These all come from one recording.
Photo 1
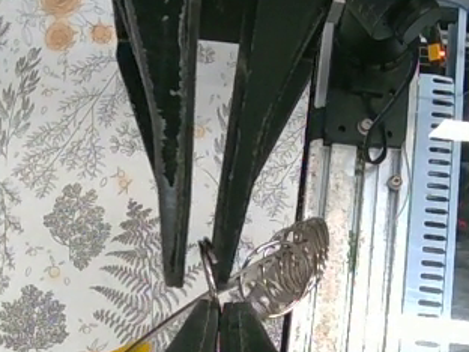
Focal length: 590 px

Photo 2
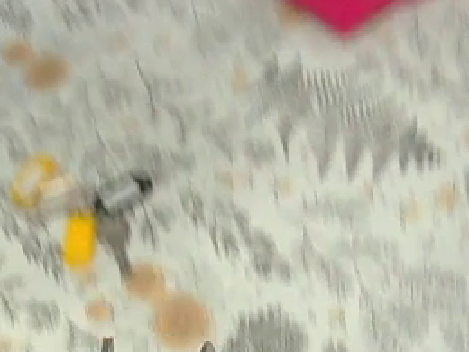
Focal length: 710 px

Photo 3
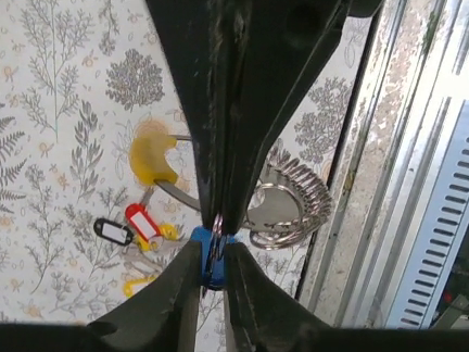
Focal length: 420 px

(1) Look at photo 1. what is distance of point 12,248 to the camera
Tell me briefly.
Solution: 49.6 cm.
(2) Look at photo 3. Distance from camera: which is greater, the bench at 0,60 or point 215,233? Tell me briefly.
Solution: Farther: the bench at 0,60
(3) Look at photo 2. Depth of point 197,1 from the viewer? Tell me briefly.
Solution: Close to 64.6 cm.
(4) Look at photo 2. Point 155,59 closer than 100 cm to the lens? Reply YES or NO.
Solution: YES
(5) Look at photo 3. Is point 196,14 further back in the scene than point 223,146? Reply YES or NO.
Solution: NO
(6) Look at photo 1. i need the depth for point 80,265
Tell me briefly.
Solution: About 49.0 cm.
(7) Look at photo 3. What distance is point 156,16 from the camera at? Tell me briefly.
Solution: Somewhere near 9.0 cm.
